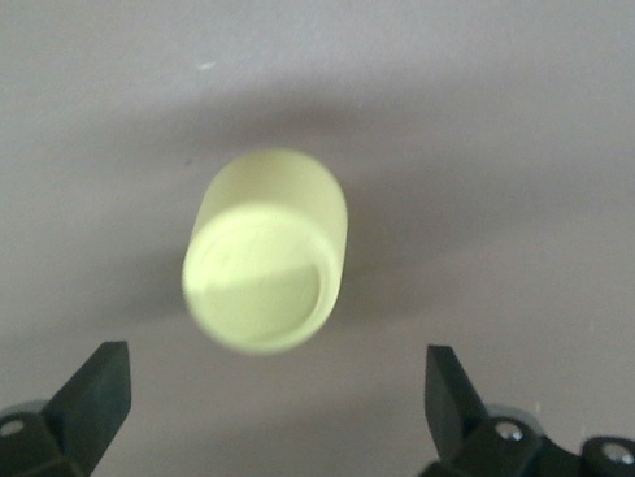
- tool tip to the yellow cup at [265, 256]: 3.4 cm
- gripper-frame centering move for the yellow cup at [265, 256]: left: 0.7 cm, then up: 2.9 cm
